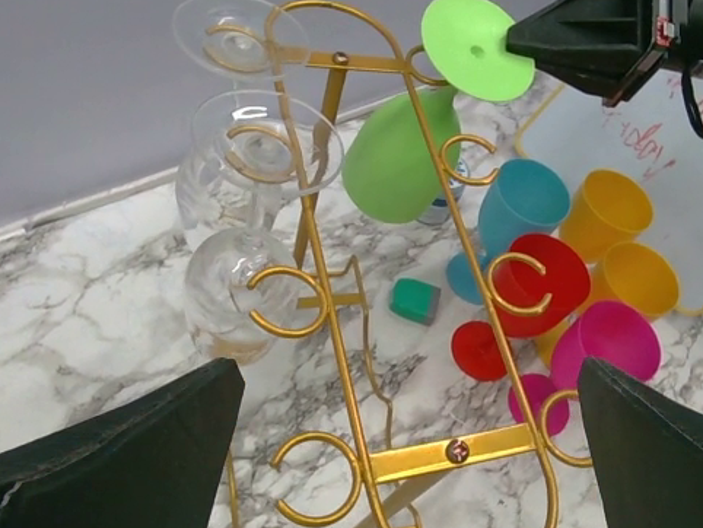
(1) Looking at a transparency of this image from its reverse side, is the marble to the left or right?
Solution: right
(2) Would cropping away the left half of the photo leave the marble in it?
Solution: no
